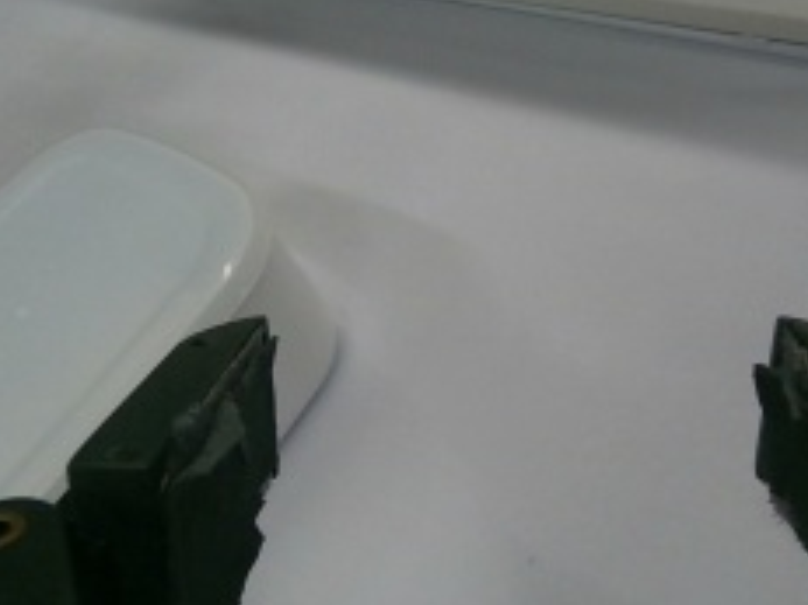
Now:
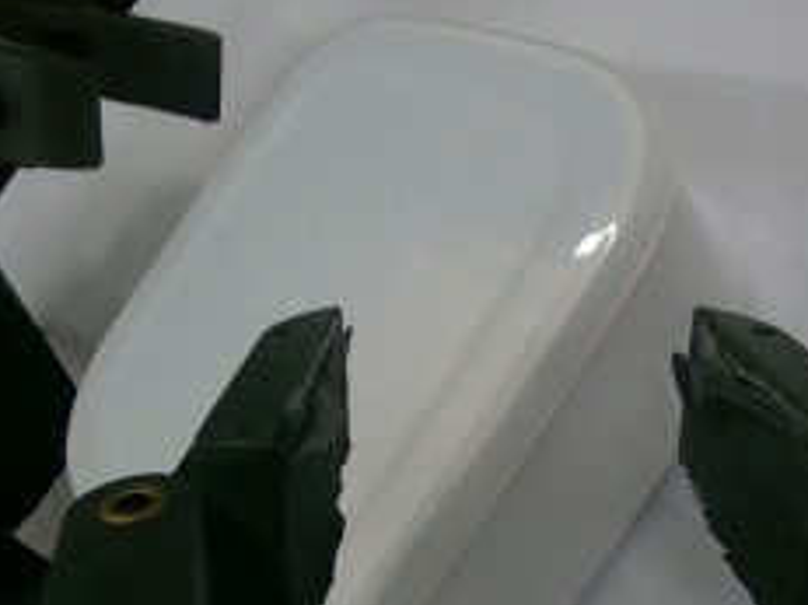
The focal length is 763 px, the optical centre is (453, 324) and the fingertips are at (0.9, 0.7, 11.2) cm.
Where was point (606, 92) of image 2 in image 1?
[228, 187]
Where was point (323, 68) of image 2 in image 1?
[64, 157]
